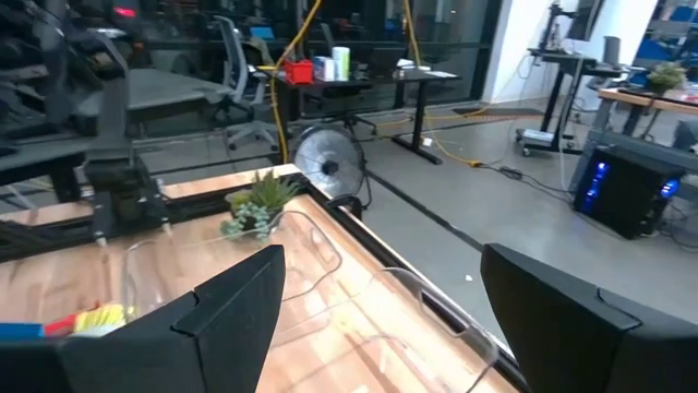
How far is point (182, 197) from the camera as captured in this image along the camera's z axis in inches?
30.80

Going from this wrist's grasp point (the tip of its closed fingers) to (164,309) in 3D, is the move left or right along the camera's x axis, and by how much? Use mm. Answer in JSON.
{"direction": "left", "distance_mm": 47}

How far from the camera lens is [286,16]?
3589 mm

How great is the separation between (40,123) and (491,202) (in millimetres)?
2593

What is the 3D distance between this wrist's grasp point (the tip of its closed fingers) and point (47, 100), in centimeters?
43.8

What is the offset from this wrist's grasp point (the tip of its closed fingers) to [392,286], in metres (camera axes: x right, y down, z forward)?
(0.048, 0.129, 0.474)

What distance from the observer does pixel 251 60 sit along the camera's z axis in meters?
3.00

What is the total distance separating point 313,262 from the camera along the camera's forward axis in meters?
0.63

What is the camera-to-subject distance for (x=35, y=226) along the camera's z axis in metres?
0.61

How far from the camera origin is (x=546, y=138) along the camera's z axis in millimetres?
3622

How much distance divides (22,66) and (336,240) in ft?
1.63

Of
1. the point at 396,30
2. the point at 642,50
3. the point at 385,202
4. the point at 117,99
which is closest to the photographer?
the point at 117,99

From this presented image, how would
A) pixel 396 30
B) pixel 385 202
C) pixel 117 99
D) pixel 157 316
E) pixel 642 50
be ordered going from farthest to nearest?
pixel 642 50 → pixel 396 30 → pixel 385 202 → pixel 117 99 → pixel 157 316

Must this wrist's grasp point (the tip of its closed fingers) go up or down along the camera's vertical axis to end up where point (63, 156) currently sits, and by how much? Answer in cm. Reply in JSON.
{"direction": "up", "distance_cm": 11.5}

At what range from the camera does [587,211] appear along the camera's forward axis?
2.65m

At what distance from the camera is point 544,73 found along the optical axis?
189.15 inches

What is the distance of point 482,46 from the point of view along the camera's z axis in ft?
16.49

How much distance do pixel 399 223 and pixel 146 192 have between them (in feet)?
5.93

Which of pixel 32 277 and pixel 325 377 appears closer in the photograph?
pixel 325 377

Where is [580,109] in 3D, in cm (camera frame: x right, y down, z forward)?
(248.2, -96.6, 388.3)

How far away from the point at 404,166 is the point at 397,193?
1.803 ft

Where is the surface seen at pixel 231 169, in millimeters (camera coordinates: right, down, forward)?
(-998, -219, 2831)

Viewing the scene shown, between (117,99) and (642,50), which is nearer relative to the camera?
(117,99)

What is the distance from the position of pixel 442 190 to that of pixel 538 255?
35.54 inches

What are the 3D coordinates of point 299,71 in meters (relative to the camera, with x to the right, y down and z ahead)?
(-0.374, -0.823, 2.317)

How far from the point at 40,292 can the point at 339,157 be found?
6.079 feet

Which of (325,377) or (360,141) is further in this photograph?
(360,141)
